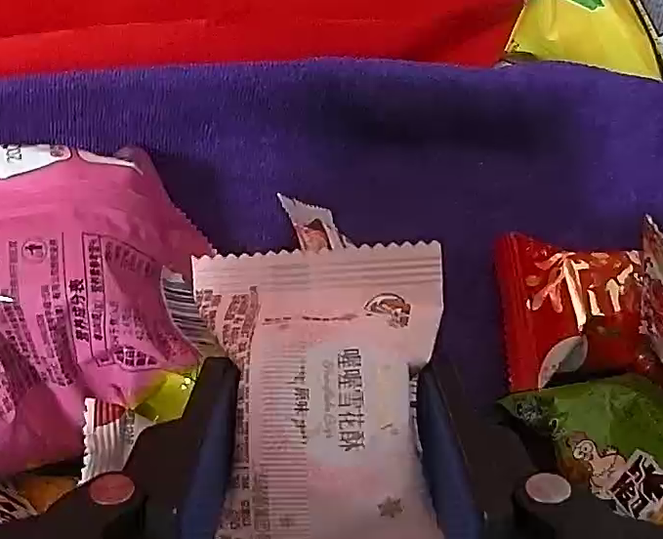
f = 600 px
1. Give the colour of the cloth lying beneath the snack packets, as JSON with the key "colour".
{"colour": "purple"}
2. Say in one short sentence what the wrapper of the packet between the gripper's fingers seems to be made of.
It seems to be made of thin plastic film.
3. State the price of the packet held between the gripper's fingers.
Can't tell from the photo.
4. Compare the green packet seen at [631, 453] with the large pink bag seen at [15, 315]: which one is closer to the camera?
large pink bag
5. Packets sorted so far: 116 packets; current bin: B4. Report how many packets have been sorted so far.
116 packets
6. Determine whether pixel [103, 261] or the red packet seen at [572, 315] is closer to the camera.
pixel [103, 261]
7. What is the distance between the camera and the purple towel seen at [435, 151] (centimetres)?
21.7
8. distance the pale pink nougat packet seen at [327, 394] and the large pink bag seen at [15, 315]
Measure in centimetres.
6.6
